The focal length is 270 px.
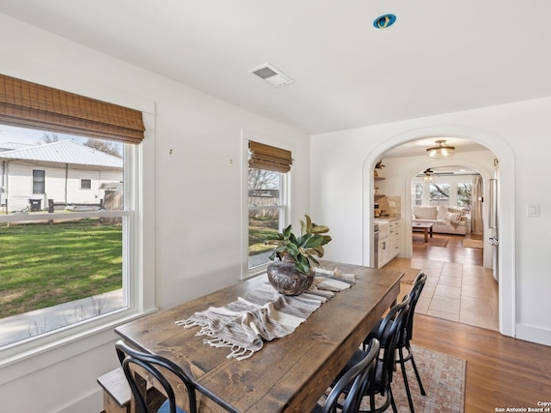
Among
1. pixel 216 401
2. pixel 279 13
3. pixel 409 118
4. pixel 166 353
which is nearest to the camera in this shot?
pixel 216 401

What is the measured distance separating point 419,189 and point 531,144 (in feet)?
31.6

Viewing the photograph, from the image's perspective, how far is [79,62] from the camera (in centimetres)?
169

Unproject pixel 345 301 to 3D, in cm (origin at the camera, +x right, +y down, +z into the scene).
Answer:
(42, 58, 169)

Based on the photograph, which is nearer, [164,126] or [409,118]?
[164,126]

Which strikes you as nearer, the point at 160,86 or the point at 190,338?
the point at 190,338

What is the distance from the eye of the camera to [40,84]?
1507 mm

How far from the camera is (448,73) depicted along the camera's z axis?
216cm

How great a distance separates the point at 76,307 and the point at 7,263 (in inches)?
18.8

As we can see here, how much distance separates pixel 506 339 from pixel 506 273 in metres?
0.64

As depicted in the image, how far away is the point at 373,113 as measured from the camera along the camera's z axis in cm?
311

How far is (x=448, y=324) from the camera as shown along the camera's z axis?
122 inches

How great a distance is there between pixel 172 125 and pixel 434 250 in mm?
7395

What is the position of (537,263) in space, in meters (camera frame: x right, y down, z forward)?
(2.54, 0.55, 2.73)

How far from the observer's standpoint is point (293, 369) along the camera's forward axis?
1.00 meters

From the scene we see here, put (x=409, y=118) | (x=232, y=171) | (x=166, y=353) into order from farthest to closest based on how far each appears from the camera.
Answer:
(x=409, y=118), (x=232, y=171), (x=166, y=353)

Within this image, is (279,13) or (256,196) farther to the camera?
(256,196)

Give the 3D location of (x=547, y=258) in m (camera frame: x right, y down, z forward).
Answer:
(2.60, 0.50, 2.69)

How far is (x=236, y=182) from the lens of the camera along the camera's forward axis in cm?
286

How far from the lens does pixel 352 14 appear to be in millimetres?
1448

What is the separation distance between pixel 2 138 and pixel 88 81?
1.91ft

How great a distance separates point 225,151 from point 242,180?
0.37 metres

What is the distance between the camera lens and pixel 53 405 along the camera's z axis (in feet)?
5.20
